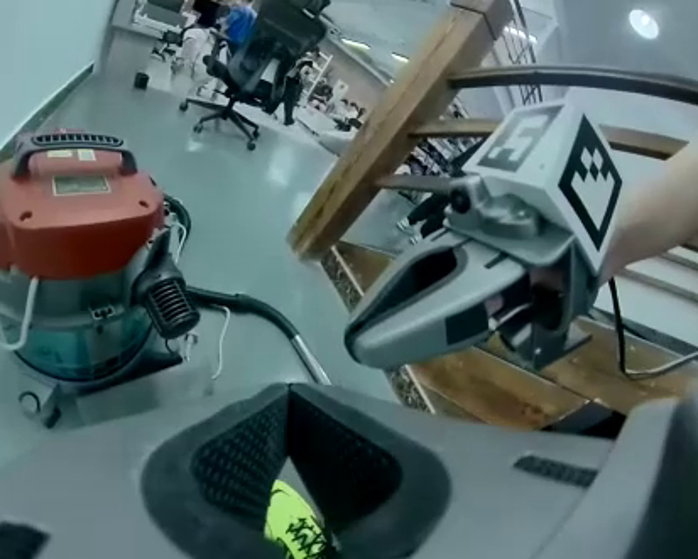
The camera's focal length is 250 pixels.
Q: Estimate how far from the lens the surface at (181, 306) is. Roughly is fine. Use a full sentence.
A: The z-distance from the camera to the surface at (181, 306) is 9 inches.
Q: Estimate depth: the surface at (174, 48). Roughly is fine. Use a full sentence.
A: The distance between the lens and the surface at (174, 48) is 53 inches.
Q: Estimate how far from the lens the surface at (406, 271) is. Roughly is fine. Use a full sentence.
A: The surface at (406, 271) has a depth from the camera of 7 inches.
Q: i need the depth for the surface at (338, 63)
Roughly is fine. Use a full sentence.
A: Looking through the camera, the surface at (338, 63) is about 171 inches away.
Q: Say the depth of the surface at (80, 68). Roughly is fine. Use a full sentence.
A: The camera depth at the surface at (80, 68) is 28 inches.
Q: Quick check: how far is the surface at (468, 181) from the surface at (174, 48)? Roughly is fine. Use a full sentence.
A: The actual distance between the surface at (468, 181) and the surface at (174, 48) is close to 106 inches.
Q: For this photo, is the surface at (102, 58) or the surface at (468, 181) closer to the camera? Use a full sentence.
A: Of the surface at (102, 58) and the surface at (468, 181), nearest the camera position is the surface at (468, 181).
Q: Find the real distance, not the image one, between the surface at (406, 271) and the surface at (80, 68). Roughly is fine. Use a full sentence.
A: The Euclidean distance from the surface at (406, 271) to the surface at (80, 68) measures 88 inches.
